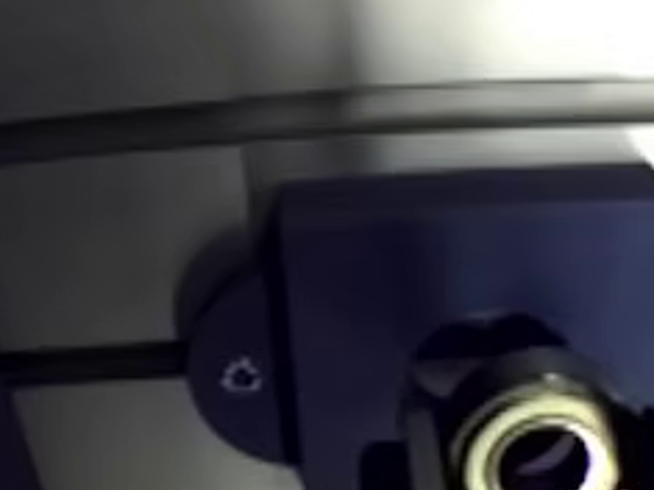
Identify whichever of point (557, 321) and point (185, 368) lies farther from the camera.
Point (185, 368).

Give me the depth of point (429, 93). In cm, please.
About 20.9 centimeters.

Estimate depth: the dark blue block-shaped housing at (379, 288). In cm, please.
About 19.3 centimeters.

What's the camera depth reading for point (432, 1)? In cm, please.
About 20.0 centimeters.

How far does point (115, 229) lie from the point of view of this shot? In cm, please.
About 21.5 centimeters.

